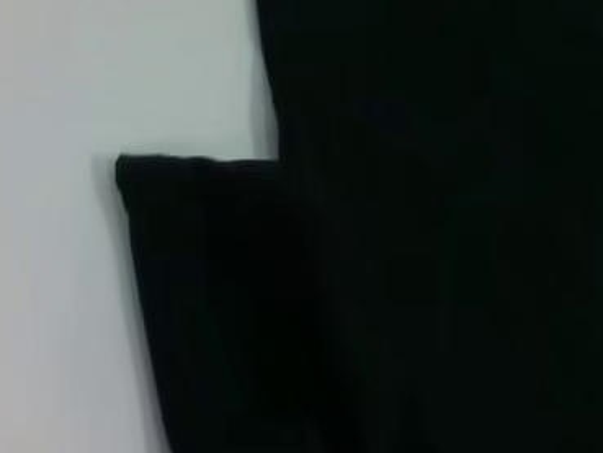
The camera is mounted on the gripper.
Are the camera and the spot at 381,210 separated by more than 49 centimeters? (yes/no)
No
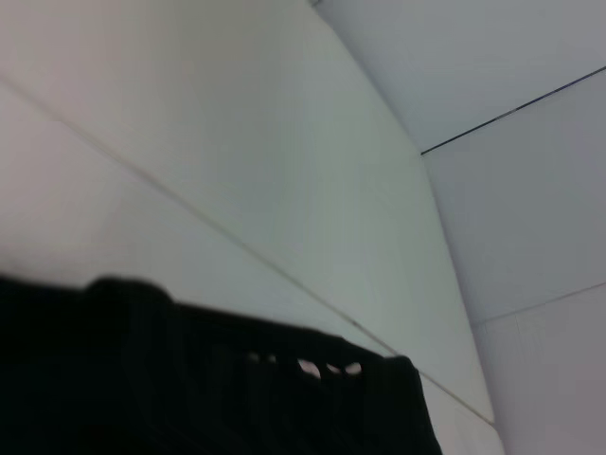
Are the camera and the spot at 479,394 separated by more than 200 centimeters? (yes/no)
No
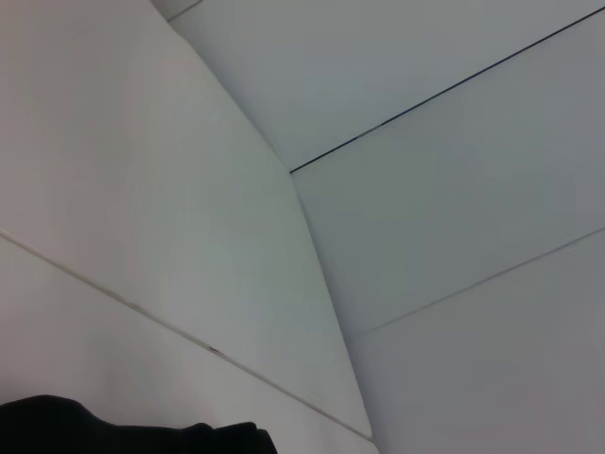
Are the camera and the spot at 283,64 separated by more than 200 centimeters? (yes/no)
No
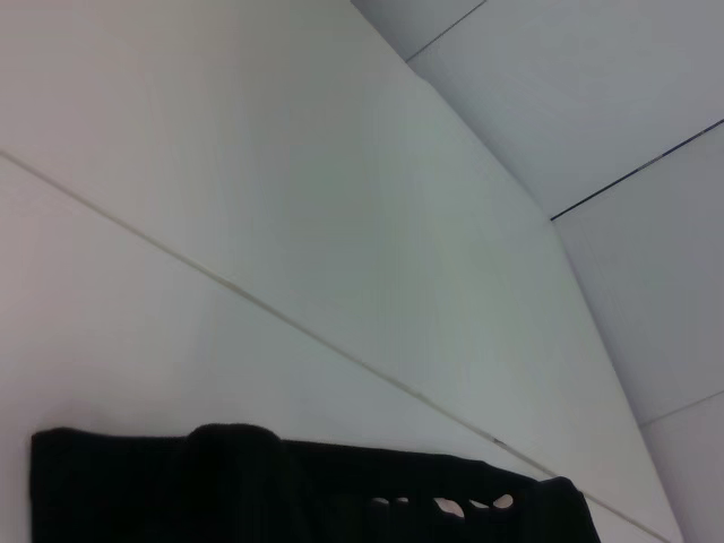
Are the camera and the spot at 627,386 separated by more than 200 centimeters? (yes/no)
No
